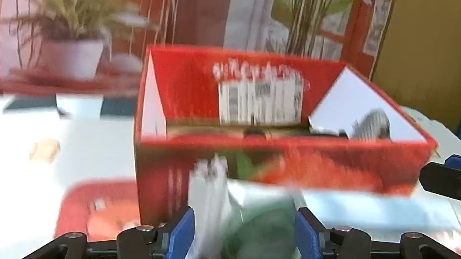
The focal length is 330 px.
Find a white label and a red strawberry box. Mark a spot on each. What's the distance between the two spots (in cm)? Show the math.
White label: pixel (274, 101), depth ≈ 47.9 cm
Red strawberry box: pixel (247, 109), depth ≈ 47.7 cm
Offset in the image plane ≈ 4.1 cm
Depth offset = 47.9 − 47.7 = 0.2 cm
Distance = √(offset in the image plane² + depth offset²) = √(4.1² + 0.2²) = 4.1 cm
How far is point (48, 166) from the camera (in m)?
0.361
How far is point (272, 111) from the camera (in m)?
0.488
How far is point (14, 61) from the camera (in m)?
0.562
